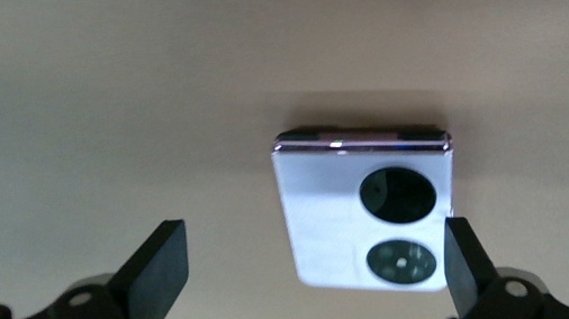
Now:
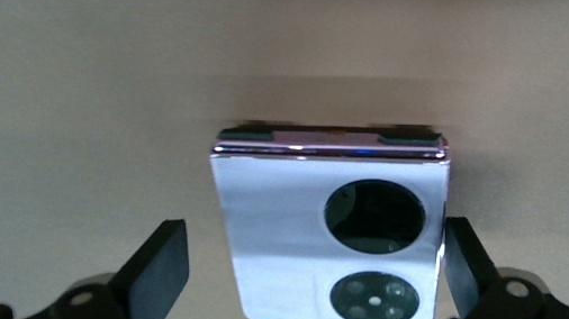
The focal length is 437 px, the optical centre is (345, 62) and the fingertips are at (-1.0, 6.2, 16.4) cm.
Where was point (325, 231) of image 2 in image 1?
[360, 208]
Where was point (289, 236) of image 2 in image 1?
[333, 213]
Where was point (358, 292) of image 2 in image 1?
[388, 256]
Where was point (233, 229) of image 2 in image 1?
[289, 209]
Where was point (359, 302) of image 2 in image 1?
[389, 264]
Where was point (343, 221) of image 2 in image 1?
[374, 199]
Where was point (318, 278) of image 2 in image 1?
[356, 245]
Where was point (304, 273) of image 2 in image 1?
[345, 242]
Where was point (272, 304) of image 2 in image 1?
[321, 268]
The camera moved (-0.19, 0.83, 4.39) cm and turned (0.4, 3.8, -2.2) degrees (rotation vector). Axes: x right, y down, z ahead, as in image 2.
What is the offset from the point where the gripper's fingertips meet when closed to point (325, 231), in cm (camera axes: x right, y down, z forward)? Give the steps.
Match in image 1: (360, 208)
Lens distortion: small
With the camera's turn undone = (360, 208) rotated by (-0.4, -3.8, 2.2) degrees = (325, 211)
Parallax in y = 211 - 231 = -20 px
Pixels from centre = 211 - 62 = 149 px
Depth = (focal length × move down - pixels from centre × move ahead) / parallax = (437 × 0.83 - 149 × 4.39) / (-20) = (362.71 - 654.11) / (-20) = -291.4 / (-20) = 14.6 cm
Right of the camera = (x - centre x) × depth / focal length = (325 - 345) × 14.6 / 437 = -0.7 cm
Down from the camera = (y - centre y) × depth / focal length = (231 - 62) × 14.6 / 437 = 5.6 cm
From the fingertips = (right, down, depth) - fingertips = (-0.7, 5.6, 14.6) - (-1.0, 6.2, 16.4) = (0.3, -0.6, -1.8) cm
Between the fingers? yes
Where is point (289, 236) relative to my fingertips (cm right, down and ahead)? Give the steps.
Match in image 1: (333, 213)
Lens distortion: small
With the camera's turn undone = (333, 213) rotated by (-0.4, -3.8, 2.2) degrees = (298, 216)
Parallax in y = 216 - 236 = -20 px
Pixels from centre = 216 - 62 = 154 px
Depth = (focal length × move down - pixels from centre × move ahead) / parallax = (437 × 0.83 - 154 × 4.39) / (-20) = (362.71 - 676.06) / (-20) = -313.35 / (-20) = 15.7 cm
Right of the camera = (x - centre x) × depth / focal length = (289 - 345) × 15.7 / 437 = -2.0 cm
Down from the camera = (y - centre y) × depth / focal length = (236 - 62) × 15.7 / 437 = 6.3 cm
From the fingertips = (right, down, depth) - fingertips = (-2.0, 6.3, 15.7) - (-1.0, 6.2, 16.4) = (-1.0, 0.1, -0.7) cm
Between the fingers? yes
